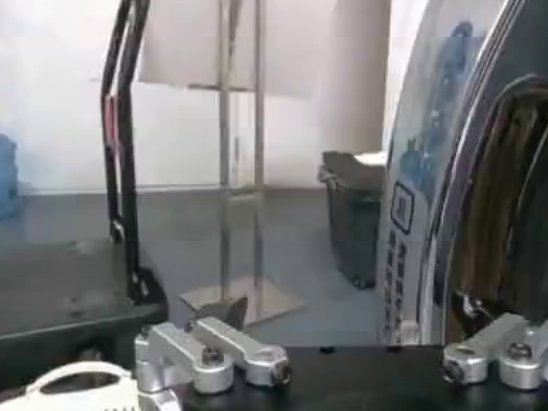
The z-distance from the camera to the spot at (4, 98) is 284.1 centimetres.
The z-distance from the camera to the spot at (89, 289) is 108.9 centimetres.
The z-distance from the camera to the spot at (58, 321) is 95.2 centimetres.
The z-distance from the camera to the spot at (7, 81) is 283.3 centimetres.
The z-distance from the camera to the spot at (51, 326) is 92.8 centimetres.
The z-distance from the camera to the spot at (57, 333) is 92.7 centimetres.
